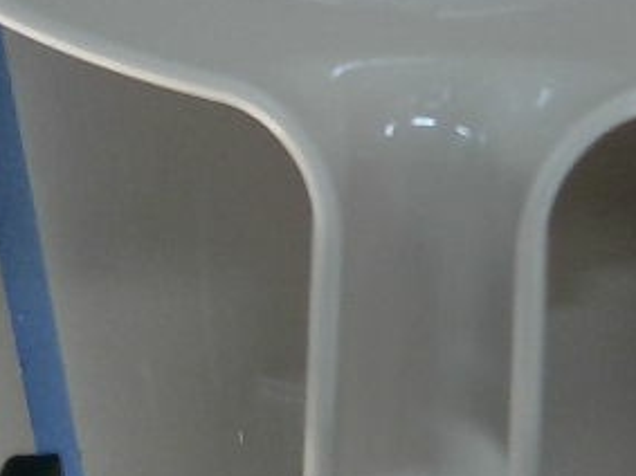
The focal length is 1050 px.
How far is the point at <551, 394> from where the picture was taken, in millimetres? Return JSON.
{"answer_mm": 214}
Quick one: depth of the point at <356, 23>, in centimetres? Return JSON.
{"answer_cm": 17.7}
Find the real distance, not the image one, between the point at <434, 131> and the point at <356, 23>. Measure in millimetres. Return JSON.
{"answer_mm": 26}
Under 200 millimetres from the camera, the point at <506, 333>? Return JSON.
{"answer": true}
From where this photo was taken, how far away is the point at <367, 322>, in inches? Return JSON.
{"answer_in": 6.6}
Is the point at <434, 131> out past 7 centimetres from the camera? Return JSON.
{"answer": true}
